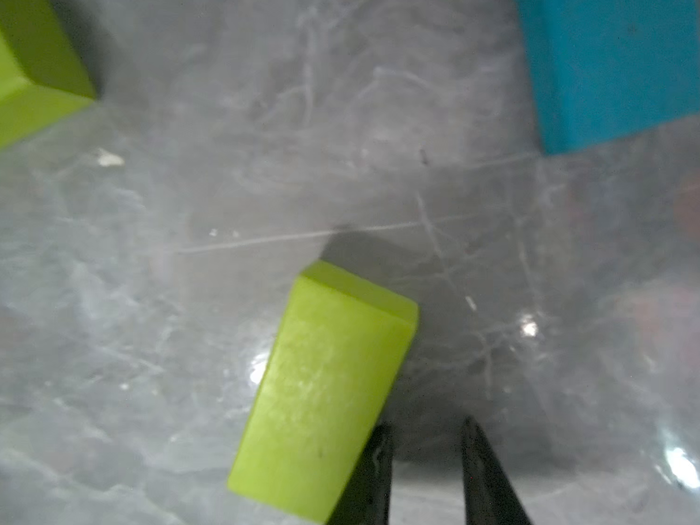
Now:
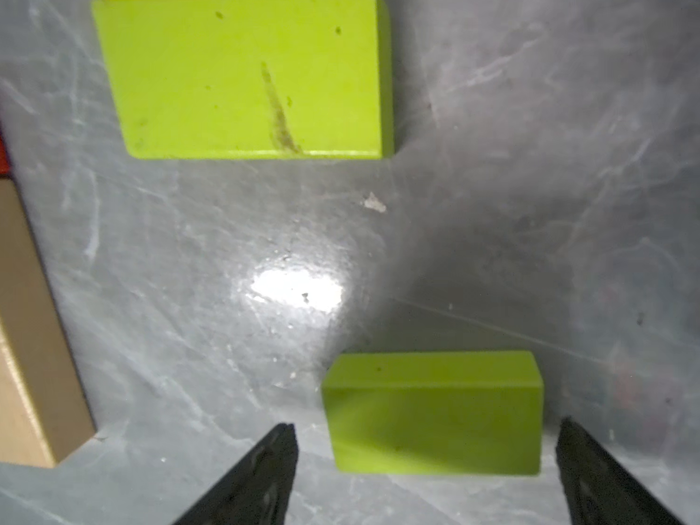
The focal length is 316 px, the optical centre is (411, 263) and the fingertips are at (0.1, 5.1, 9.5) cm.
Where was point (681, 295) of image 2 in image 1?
[447, 111]
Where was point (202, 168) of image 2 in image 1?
out of view
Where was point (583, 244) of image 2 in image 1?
[324, 104]
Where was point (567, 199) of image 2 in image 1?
[282, 64]
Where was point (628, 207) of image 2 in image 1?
[343, 44]
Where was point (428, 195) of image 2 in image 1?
[153, 124]
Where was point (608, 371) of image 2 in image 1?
[426, 231]
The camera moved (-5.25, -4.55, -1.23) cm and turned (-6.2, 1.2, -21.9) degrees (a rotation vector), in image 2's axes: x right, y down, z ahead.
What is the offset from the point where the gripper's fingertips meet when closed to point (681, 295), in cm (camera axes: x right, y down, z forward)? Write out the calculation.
In image 1: (447, 111)
Lens distortion: small
Corrected for the turn = (447, 111) rotated by (6.2, -1.2, 21.9) degrees = (506, 93)
Shift in y = 93 - 295 = -202 px
Pixels from centre = 93 - 263 = -170 px
Depth = (focal length · move down - pixels from centre · move ahead) / shift = (316 · (-4.55) - (-170) · (-1.23)) / (-202) = (-1437.8 - 209.1) / (-202) = -1646.9 / (-202) = 8.2 cm
Right of the camera = (x - centre x) · depth / focal length = (681 - 411) · 8.2 / 316 = 7.0 cm
Down from the camera = (y - centre y) · depth / focal length = (295 - 263) · 8.2 / 316 = 0.8 cm
Offset = (right, down, depth) - fingertips = (7.0, 0.8, 8.2) - (0.1, 5.1, 9.5) = (6.9, -4.3, -1.3) cm
Would closing now pinch that exact spot? no
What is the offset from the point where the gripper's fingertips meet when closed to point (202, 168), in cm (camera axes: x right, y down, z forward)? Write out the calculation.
In image 1: out of view, so can't triangulate
Depth ≈ 8.8 cm
Right of the camera ≈ -5.9 cm
Down from the camera ≈ -2.5 cm
Offset = (right, down, depth) - fingertips = (-5.9, -2.5, 8.8) - (0.1, 5.1, 9.5) = (-6.0, -7.6, -0.7) cm
Would closing now pinch that exact spot? no
